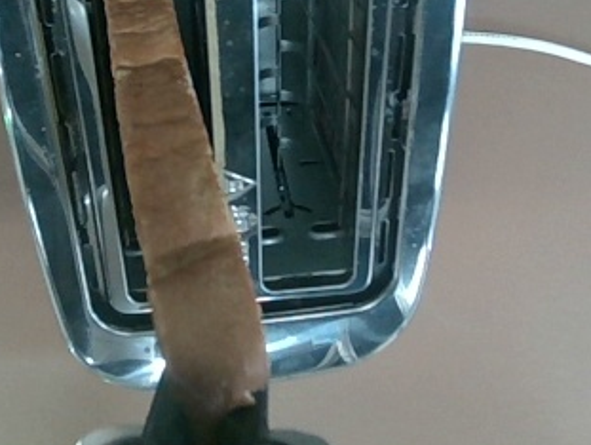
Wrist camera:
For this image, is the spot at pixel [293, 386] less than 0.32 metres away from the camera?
No
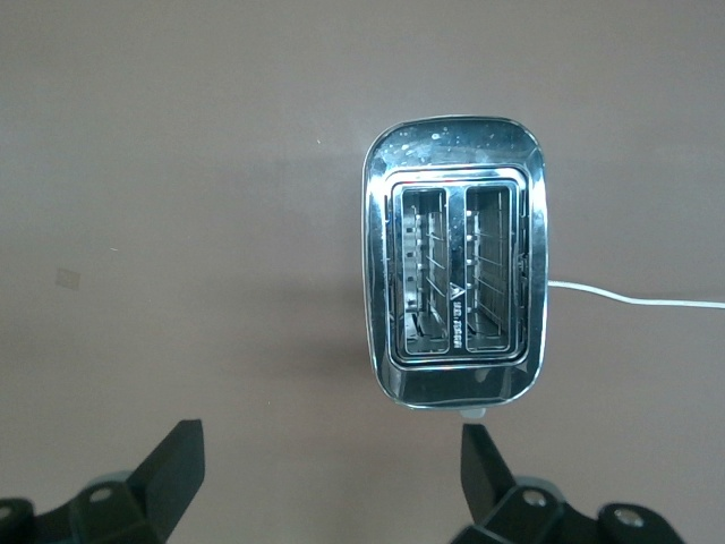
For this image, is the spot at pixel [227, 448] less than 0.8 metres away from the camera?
Yes
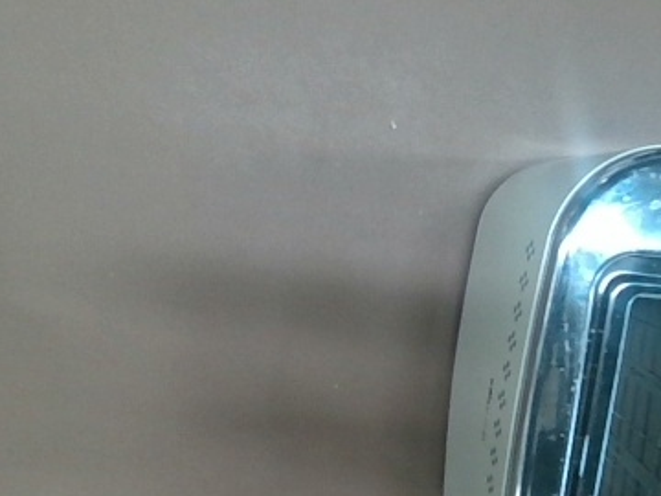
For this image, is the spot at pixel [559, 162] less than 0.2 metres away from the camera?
No
